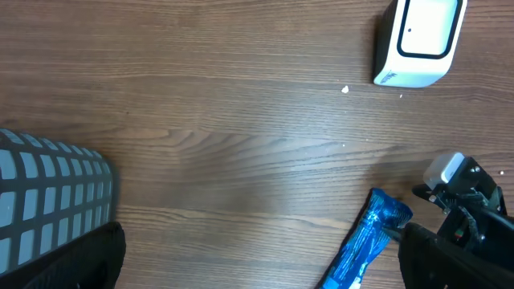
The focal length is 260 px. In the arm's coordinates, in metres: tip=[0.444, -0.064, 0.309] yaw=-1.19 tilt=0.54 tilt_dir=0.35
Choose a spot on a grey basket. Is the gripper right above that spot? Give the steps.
Grey basket: pixel (58, 196)
Going straight down, the gripper lands at: (254, 184)
Gap right in the picture ≈ -0.195 m
Gap up in the picture ≈ -0.003 m
Picture right, in the arm's axes = (cos(yaw), sin(yaw)) = (cos(-1.19), sin(-1.19)) = (0.372, -0.928)
Picture up, in the arm's axes = (-sin(yaw), cos(yaw)) = (0.928, 0.372)
Move = gap right · picture right + gap up · picture up = -0.195 · (0.372, -0.928) + (-0.003) · (0.928, 0.372) = (-0.075, 0.180) m
Goal = tip + move = (0.444, -0.064) + (-0.075, 0.180) = (0.369, 0.116) m
Length of the move = √((-0.075)² + 0.180²) = 0.195 m
Lined up (within 0.02 m)? 0.195 ≥ 0.02, so no
